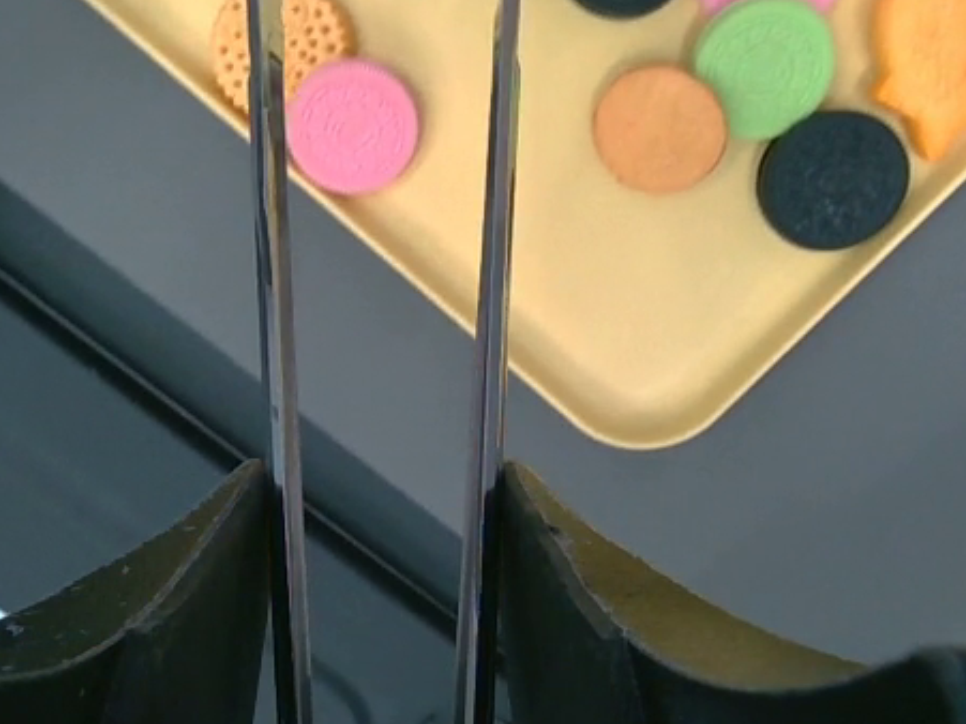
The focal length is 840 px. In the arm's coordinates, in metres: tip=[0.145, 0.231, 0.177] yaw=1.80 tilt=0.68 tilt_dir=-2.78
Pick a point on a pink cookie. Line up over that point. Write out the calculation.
Pink cookie: pixel (354, 116)
Spot straight below the gripper: (437, 325)
Error right in the picture: about -0.028 m
Error up in the picture: about 0.073 m
Picture right, in the arm's axes = (cos(yaw), sin(yaw)) = (cos(1.80), sin(1.80)) = (-0.227, 0.974)
Picture up, in the arm's axes = (-sin(yaw), cos(yaw)) = (-0.974, -0.227)
Move = error right * picture right + error up * picture up = -0.028 * (-0.227, 0.974) + 0.073 * (-0.974, -0.227) = (-0.065, -0.044) m
New position = tip + move = (0.145, 0.231) + (-0.065, -0.044) = (0.080, 0.187) m
Length of the move = sqrt((-0.065)^2 + (-0.044)^2) = 0.078 m
Lined up to begin with (within 0.02 m)? 0.078 >= 0.02, so no
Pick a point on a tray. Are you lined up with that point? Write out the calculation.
Tray: pixel (658, 305)
Spot straight below the gripper: (437, 325)
Error right in the picture: about 0.079 m
Error up in the picture: about 0.010 m
Picture right, in the arm's axes = (cos(yaw), sin(yaw)) = (cos(1.80), sin(1.80)) = (-0.227, 0.974)
Picture up, in the arm's axes = (-sin(yaw), cos(yaw)) = (-0.974, -0.227)
Move = error right * picture right + error up * picture up = 0.079 * (-0.227, 0.974) + 0.010 * (-0.974, -0.227) = (-0.028, 0.075) m
New position = tip + move = (0.145, 0.231) + (-0.028, 0.075) = (0.117, 0.306) m
Length of the move = sqrt((-0.028)^2 + 0.075^2) = 0.080 m
Lined up (within 0.02 m)? 0.080 >= 0.02, so no
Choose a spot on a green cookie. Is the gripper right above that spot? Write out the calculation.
Green cookie: pixel (763, 54)
Spot straight below the gripper: (437, 325)
Error right in the picture: about 0.102 m
Error up in the picture: about 0.093 m
Picture right, in the arm's axes = (cos(yaw), sin(yaw)) = (cos(1.80), sin(1.80)) = (-0.227, 0.974)
Picture up, in the arm's axes = (-sin(yaw), cos(yaw)) = (-0.974, -0.227)
Move = error right * picture right + error up * picture up = 0.102 * (-0.227, 0.974) + 0.093 * (-0.974, -0.227) = (-0.114, 0.078) m
New position = tip + move = (0.145, 0.231) + (-0.114, 0.078) = (0.031, 0.309) m
Length of the move = sqrt((-0.114)^2 + 0.078^2) = 0.138 m
Lined up (within 0.02 m)? 0.138 >= 0.02, so no
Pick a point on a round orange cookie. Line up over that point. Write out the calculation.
Round orange cookie: pixel (658, 118)
Spot straight below the gripper: (437, 325)
Error right in the picture: about 0.072 m
Error up in the picture: about 0.074 m
Picture right, in the arm's axes = (cos(yaw), sin(yaw)) = (cos(1.80), sin(1.80)) = (-0.227, 0.974)
Picture up, in the arm's axes = (-sin(yaw), cos(yaw)) = (-0.974, -0.227)
Move = error right * picture right + error up * picture up = 0.072 * (-0.227, 0.974) + 0.074 * (-0.974, -0.227) = (-0.088, 0.053) m
New position = tip + move = (0.145, 0.231) + (-0.088, 0.053) = (0.057, 0.284) m
Length of the move = sqrt((-0.088)^2 + 0.053^2) = 0.103 m
Lined up to begin with (within 0.02 m)? 0.103 >= 0.02, so no
